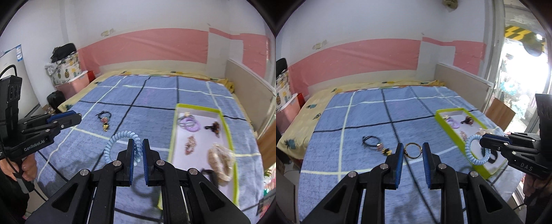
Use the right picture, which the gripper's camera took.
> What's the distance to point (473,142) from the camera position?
292mm
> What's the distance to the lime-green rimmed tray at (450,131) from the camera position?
304mm
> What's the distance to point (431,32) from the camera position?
1144mm
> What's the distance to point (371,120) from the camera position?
335mm
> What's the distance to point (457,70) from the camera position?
1084mm
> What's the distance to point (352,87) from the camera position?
1211mm
